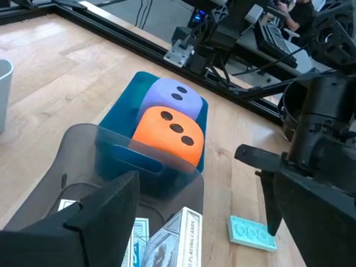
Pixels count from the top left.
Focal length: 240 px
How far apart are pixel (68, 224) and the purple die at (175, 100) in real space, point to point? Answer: 0.281 m
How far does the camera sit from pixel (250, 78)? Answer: 0.803 m
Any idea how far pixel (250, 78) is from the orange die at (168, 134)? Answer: 0.618 m
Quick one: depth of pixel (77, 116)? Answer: 0.354 m
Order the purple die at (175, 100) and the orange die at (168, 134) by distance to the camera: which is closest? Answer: the orange die
